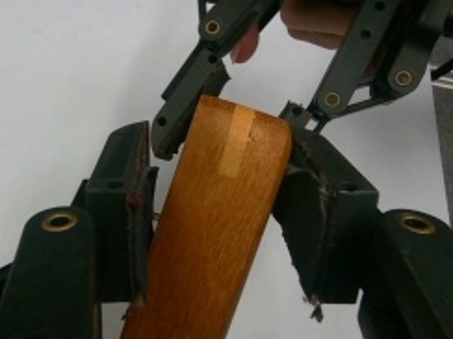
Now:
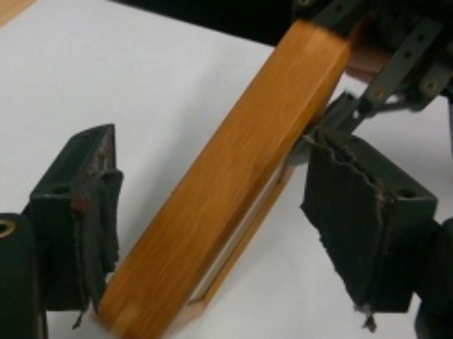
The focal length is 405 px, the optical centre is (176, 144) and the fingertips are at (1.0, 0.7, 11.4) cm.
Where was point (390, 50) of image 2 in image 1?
[346, 8]
